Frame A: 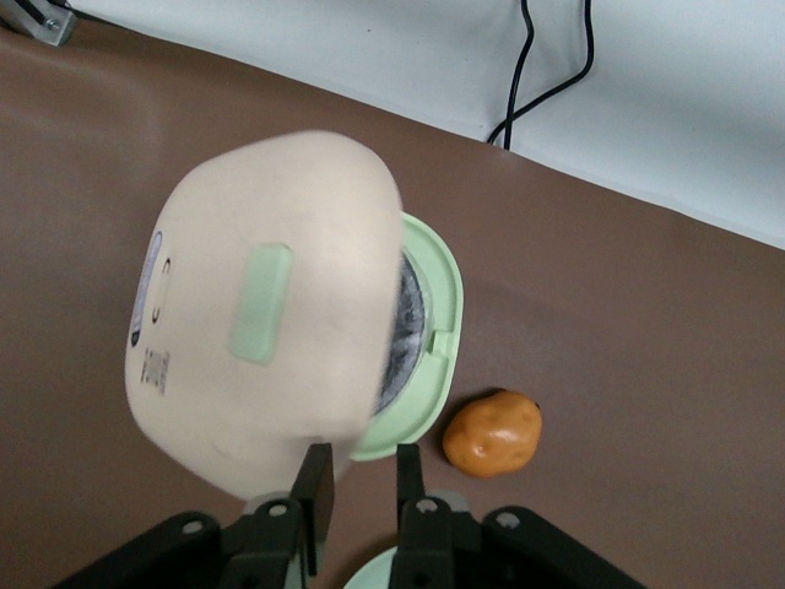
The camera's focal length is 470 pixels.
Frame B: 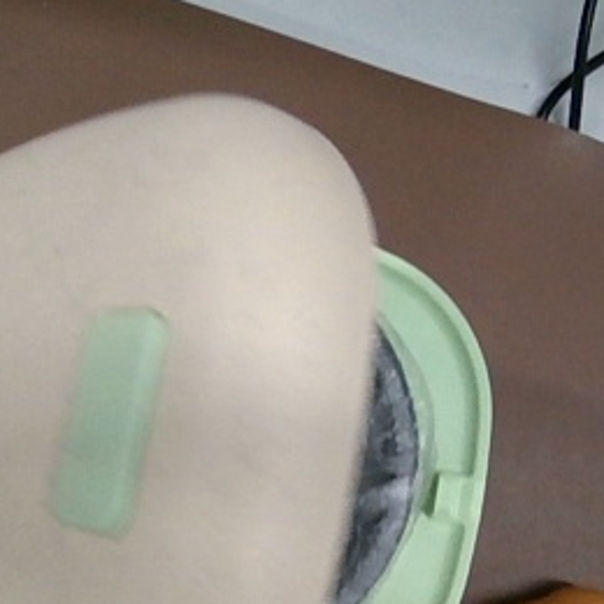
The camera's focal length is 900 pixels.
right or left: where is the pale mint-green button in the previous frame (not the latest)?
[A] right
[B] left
B
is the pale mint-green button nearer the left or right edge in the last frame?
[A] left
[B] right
A
